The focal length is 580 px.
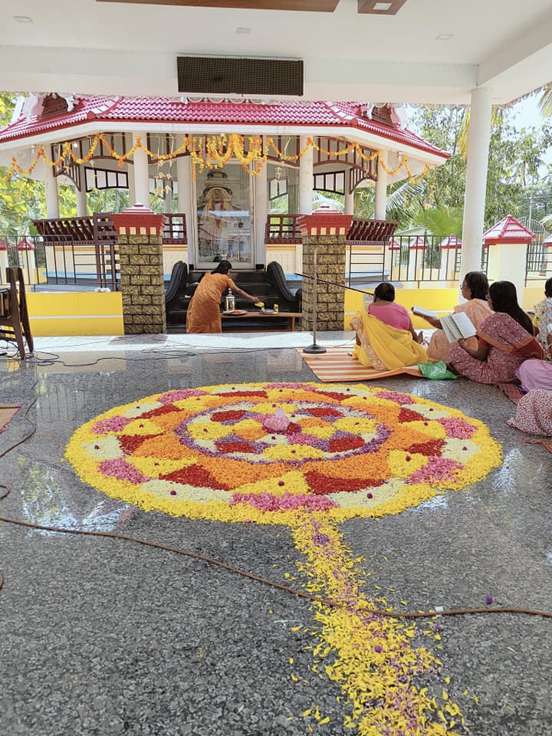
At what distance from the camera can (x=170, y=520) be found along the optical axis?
2664 millimetres

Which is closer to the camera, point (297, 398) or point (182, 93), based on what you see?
point (297, 398)

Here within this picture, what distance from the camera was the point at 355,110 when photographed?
1298 cm

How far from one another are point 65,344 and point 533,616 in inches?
269

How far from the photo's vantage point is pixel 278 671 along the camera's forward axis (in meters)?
1.68

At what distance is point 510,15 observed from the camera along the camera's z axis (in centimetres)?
651

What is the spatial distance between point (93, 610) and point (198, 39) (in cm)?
711

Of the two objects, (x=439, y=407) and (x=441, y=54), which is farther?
(x=441, y=54)

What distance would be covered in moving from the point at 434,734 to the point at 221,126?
1150 centimetres

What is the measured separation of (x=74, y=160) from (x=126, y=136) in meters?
1.25

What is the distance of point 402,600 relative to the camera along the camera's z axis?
2.02 metres

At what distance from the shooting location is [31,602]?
204 cm

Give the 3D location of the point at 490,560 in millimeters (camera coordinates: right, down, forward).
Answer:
(853, 765, 2307)

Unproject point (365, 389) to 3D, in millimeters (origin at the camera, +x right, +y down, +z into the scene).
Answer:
(782, 191, 5070)

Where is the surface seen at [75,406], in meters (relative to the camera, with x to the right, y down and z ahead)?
(-1.60, 0.31, 4.61)

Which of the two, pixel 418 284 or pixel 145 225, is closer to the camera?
pixel 145 225

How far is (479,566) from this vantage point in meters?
2.25

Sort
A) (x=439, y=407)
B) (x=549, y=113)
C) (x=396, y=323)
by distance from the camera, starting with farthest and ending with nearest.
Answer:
1. (x=549, y=113)
2. (x=396, y=323)
3. (x=439, y=407)

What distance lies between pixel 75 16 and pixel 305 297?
15.2 feet

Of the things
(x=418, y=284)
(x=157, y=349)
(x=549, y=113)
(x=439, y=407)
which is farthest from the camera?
(x=549, y=113)

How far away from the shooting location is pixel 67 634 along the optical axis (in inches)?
72.9

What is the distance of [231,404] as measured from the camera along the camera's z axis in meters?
4.53

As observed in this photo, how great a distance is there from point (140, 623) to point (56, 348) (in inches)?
236
